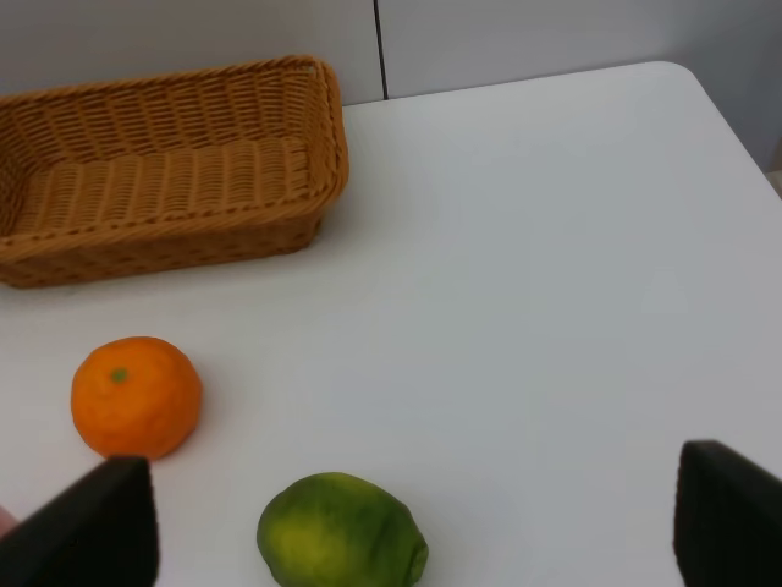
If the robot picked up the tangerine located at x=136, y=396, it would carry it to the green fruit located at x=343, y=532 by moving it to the right in the frame.
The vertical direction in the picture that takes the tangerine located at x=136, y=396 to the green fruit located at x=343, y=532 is down.
